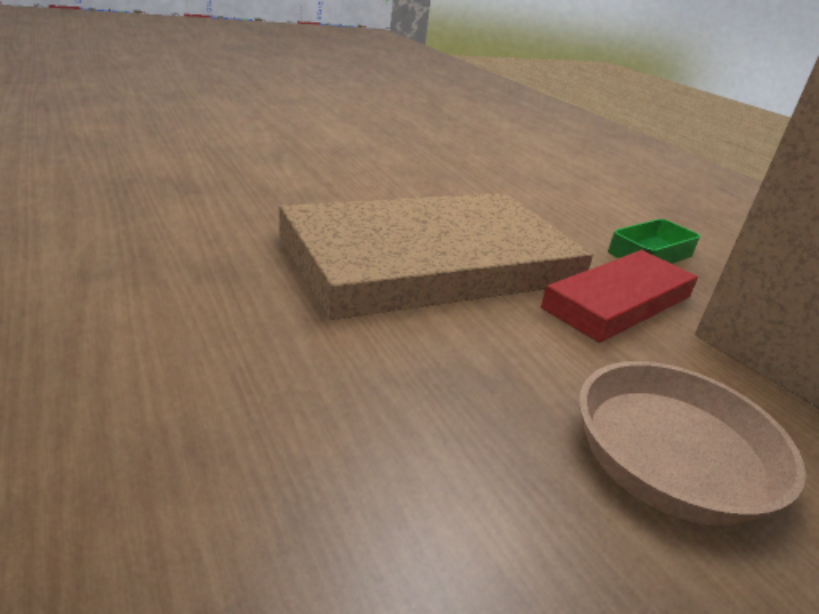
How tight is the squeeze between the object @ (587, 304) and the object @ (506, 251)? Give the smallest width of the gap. 0.6 cm
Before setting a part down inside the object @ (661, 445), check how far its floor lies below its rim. 1.4 cm
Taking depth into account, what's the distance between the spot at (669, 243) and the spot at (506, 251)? 18.4 cm
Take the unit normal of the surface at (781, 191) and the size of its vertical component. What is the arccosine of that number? 90 degrees
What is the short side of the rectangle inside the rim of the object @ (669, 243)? 3.5 cm
